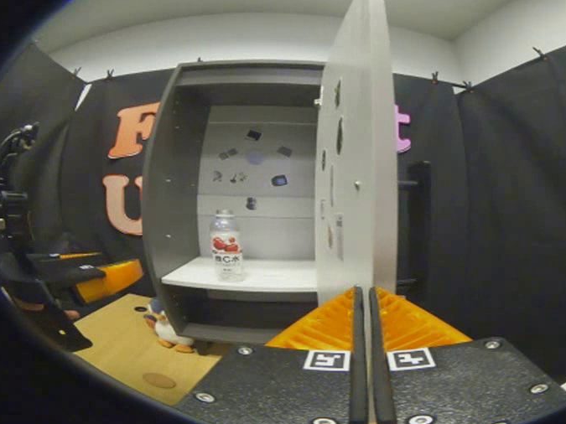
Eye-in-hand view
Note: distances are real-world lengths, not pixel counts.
Estimate the distance that separates the point at (157,155) and the point at (173,88).

17.6 cm.

How far do you reckon the point at (164,210) is from the point at (317,348)?

56.1 cm.

The point at (192,131) farther than the point at (164,210) by?

14.2 cm.

Which is further into the scene, the point at (164,198) or the point at (380,204)?

The point at (164,198).

How big is the depth gap between the point at (173,88) and the point at (317,348)?

43.3 cm.

From this vantage point, how far off is the point at (157,155)?

50.4 cm.

